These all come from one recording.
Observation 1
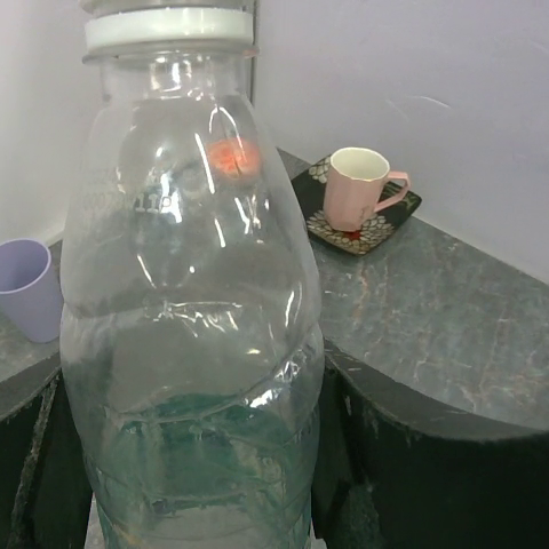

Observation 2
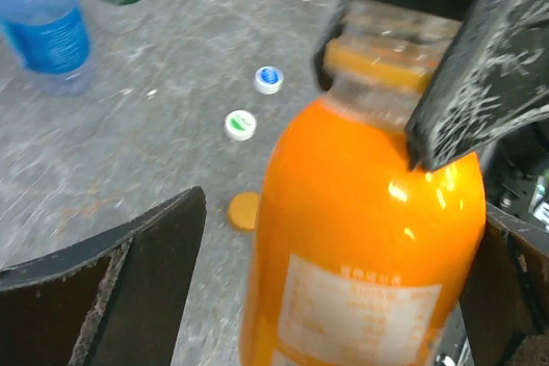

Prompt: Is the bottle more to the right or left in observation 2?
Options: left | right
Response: right

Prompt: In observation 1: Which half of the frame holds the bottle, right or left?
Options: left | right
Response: left

